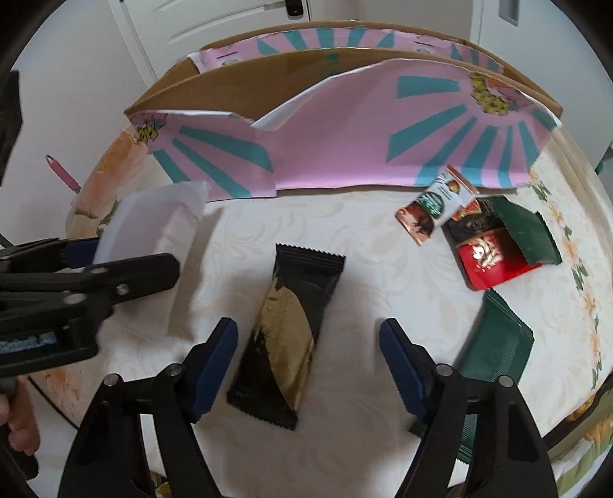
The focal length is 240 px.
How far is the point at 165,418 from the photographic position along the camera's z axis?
0.047 metres

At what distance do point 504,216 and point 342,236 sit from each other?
10.9cm

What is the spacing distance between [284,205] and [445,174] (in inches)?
4.57

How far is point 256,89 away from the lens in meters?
0.093

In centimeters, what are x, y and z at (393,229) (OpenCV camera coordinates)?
(5.6, -2.1, 14.4)

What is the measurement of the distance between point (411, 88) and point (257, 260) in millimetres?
136

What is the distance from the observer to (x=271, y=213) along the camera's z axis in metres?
0.162

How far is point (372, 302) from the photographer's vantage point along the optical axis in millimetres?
125

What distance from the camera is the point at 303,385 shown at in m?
0.107

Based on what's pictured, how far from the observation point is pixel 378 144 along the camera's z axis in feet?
0.418

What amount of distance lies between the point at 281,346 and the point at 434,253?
10.7cm

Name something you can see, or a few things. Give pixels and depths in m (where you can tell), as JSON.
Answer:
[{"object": "dark green packet", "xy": [529, 234]}, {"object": "floral tablecloth", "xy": [364, 215], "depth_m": 0.152}]

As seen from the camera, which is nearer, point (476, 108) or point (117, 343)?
point (476, 108)

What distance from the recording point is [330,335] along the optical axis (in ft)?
0.396

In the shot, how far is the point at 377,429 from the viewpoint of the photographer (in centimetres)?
9.4

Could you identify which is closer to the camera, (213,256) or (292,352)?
(292,352)

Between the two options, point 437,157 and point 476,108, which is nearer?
point 476,108

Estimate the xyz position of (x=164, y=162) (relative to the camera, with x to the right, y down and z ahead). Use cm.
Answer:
(-10.1, -7.0, 13.4)
